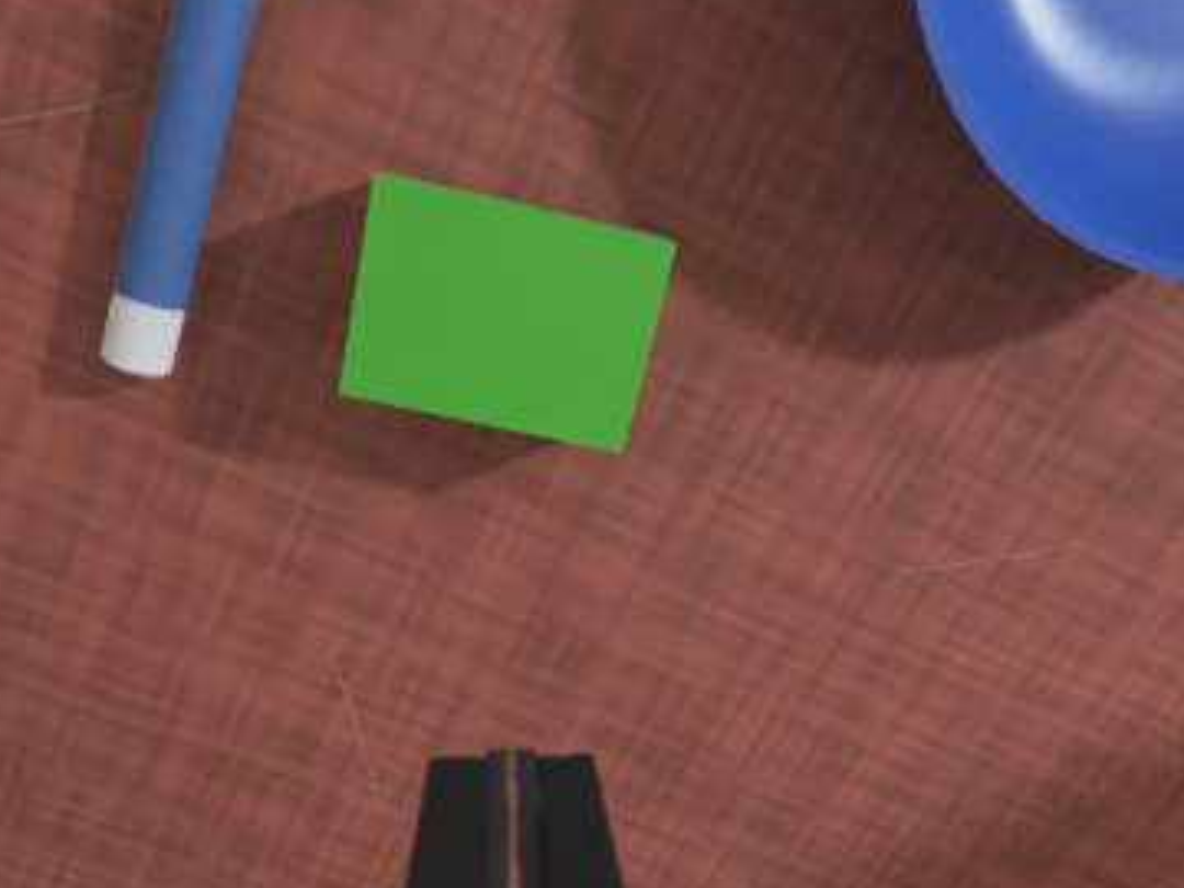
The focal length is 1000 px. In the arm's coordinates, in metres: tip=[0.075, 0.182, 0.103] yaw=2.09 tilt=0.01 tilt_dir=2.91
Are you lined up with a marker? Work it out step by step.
Marker: at (205, 50)
Where the gripper would land: (503, 474)
Gap right in the image: about -0.054 m
Gap up in the image: about 0.086 m
Image right, in the arm's axes = (cos(yaw), sin(yaw)) = (cos(2.09), sin(2.09)) = (-0.496, 0.868)
Image up, in the arm's axes = (-sin(yaw), cos(yaw)) = (-0.868, -0.496)
Move = gap right * image right + gap up * image up = -0.054 * (-0.496, 0.868) + 0.086 * (-0.868, -0.496) = (-0.048, -0.090) m
New position = tip + move = (0.075, 0.182) + (-0.048, -0.090) = (0.027, 0.092) m
Length of the move = sqrt((-0.048)^2 + (-0.090)^2) = 0.102 m
Lined up (within 0.02 m)? 0.102 >= 0.02, so no
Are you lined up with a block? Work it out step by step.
Block: at (501, 314)
Where the gripper would land: (503, 474)
Gap right in the image: about 0.000 m
Gap up in the image: about 0.039 m
Image right, in the arm's axes = (cos(yaw), sin(yaw)) = (cos(2.09), sin(2.09)) = (-0.496, 0.868)
Image up, in the arm's axes = (-sin(yaw), cos(yaw)) = (-0.868, -0.496)
Move = gap right * image right + gap up * image up = 0.000 * (-0.496, 0.868) + 0.039 * (-0.868, -0.496) = (-0.034, -0.019) m
New position = tip + move = (0.075, 0.182) + (-0.034, -0.019) = (0.041, 0.163) m
Length of the move = sqrt((-0.034)^2 + (-0.019)^2) = 0.039 m
Lined up (within 0.02 m)? 0.039 >= 0.02, so no
